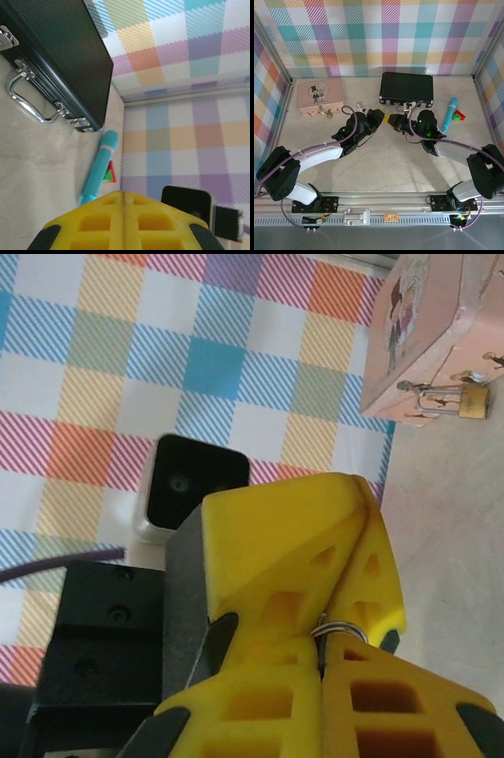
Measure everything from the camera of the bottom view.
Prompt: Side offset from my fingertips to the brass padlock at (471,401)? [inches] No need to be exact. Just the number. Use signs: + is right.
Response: 6

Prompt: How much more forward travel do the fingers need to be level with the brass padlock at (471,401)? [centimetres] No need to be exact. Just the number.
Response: 35

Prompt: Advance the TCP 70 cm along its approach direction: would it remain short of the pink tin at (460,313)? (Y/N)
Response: N

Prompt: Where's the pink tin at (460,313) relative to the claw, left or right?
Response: right

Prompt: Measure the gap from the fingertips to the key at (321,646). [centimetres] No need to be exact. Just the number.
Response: 1

